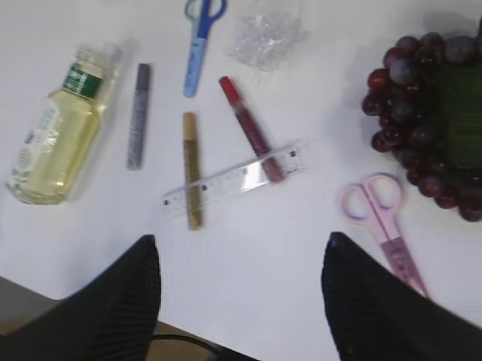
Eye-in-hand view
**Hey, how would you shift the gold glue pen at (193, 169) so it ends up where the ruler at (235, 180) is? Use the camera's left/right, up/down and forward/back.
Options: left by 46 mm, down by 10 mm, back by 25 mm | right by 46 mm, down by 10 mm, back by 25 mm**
right by 46 mm, down by 10 mm, back by 25 mm

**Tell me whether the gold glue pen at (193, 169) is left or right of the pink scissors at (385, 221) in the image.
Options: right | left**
left

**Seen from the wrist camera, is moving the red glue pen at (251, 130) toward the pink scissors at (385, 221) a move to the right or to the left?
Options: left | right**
right

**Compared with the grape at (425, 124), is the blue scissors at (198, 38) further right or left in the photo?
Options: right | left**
left

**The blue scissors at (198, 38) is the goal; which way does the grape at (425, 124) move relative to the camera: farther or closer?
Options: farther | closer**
farther

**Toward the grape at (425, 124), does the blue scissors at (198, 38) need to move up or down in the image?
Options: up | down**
down

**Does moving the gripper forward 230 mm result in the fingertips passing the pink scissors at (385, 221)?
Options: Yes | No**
Yes

